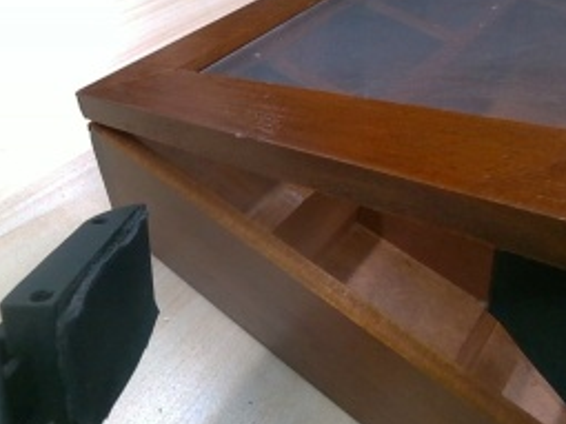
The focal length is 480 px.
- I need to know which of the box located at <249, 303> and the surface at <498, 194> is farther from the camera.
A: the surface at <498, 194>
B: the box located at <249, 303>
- B
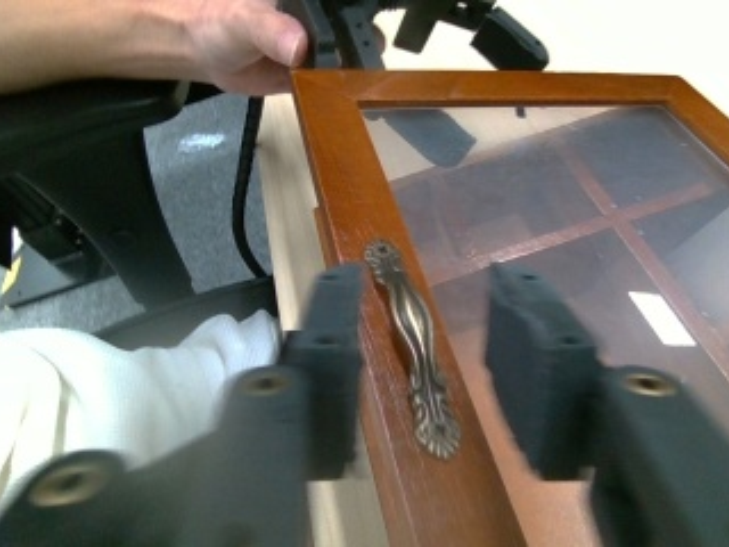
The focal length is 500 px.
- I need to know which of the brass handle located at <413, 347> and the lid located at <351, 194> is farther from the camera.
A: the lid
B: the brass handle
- A
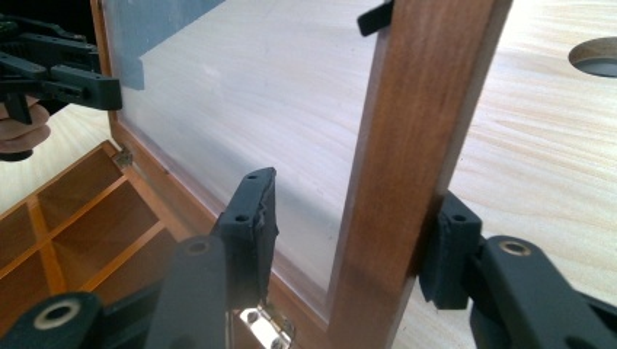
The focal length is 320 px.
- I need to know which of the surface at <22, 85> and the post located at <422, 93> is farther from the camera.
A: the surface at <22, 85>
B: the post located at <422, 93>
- A
